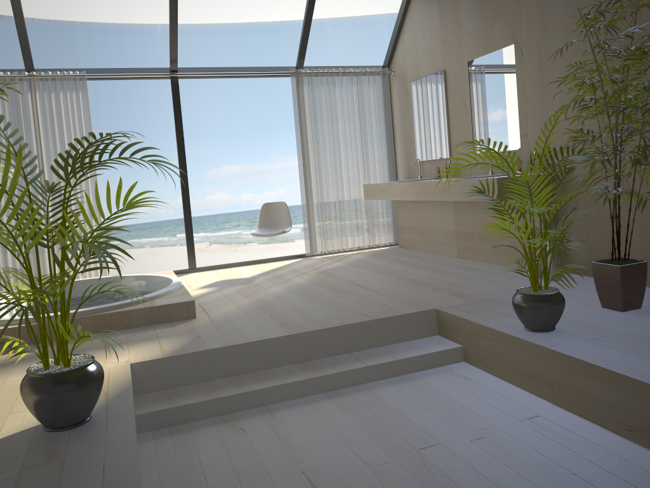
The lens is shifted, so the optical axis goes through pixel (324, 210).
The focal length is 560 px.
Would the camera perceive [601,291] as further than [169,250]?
No

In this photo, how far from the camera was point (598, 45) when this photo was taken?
2990mm

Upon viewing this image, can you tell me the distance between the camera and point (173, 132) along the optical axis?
15792mm

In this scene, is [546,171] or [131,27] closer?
[546,171]

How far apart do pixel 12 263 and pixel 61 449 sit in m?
3.91

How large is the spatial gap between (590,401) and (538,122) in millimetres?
2587

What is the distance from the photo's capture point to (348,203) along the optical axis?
6451mm

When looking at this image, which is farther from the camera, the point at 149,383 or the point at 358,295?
the point at 358,295

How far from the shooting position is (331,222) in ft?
20.8

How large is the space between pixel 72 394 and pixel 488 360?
2087 millimetres

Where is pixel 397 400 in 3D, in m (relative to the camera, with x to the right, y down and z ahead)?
(0.36, 0.95, 2.82)

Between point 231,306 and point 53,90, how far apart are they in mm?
2947

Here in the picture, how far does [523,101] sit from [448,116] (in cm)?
110

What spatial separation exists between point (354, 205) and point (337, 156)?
1.95 ft

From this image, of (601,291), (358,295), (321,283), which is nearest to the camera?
(601,291)

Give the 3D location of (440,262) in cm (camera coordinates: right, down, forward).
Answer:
(109, 49, 531)

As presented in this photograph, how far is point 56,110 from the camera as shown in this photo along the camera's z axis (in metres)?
5.40

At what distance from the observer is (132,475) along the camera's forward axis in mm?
1751

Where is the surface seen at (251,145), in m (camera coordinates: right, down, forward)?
(-2.15, -1.87, 16.32)

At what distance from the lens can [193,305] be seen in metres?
3.82

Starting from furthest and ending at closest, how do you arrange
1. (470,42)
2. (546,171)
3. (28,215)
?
(470,42) → (546,171) → (28,215)

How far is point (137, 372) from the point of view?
2.93 meters

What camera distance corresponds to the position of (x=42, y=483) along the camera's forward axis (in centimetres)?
175
